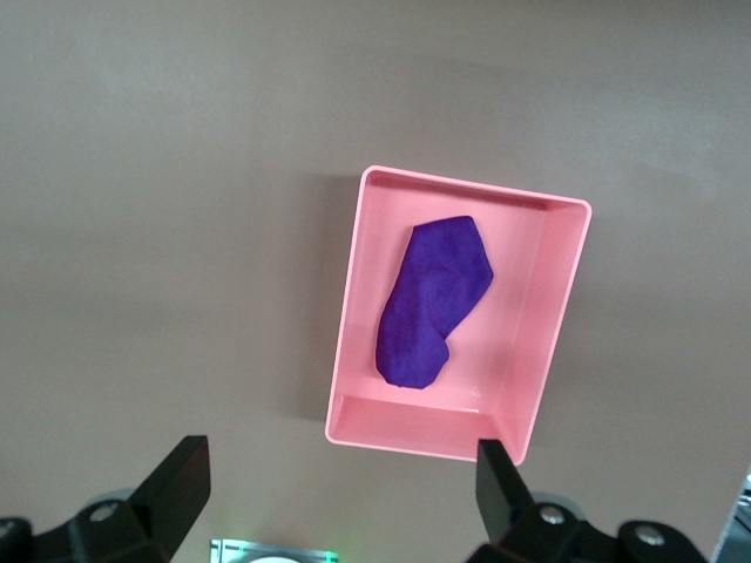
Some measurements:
- Please give distance of the cloth near (431, 302) from the pink bin near (421, 436). [centimeters]
- 16.9 cm
- Teleop here, how wide is the cloth so I can set the jaws? [centimeters]
- 9.9 cm
